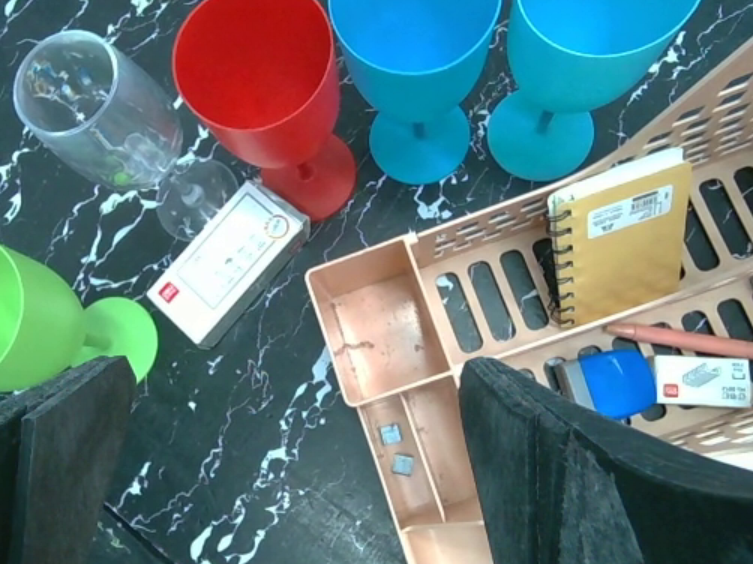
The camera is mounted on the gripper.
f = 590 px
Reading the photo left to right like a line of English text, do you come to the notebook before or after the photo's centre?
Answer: after
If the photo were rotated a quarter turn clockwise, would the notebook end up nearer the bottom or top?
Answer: bottom
